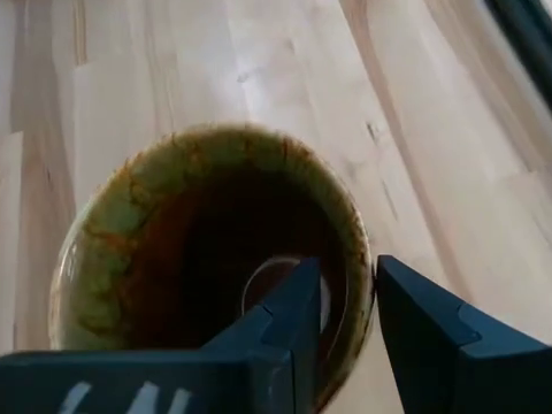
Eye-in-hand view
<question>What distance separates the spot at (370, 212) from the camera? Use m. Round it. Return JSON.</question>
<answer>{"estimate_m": 0.22}</answer>
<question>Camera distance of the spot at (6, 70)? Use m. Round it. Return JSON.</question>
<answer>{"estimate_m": 0.34}</answer>
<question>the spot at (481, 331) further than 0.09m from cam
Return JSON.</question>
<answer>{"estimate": false}</answer>
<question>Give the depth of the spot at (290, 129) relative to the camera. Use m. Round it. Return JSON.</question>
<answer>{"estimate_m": 0.26}</answer>
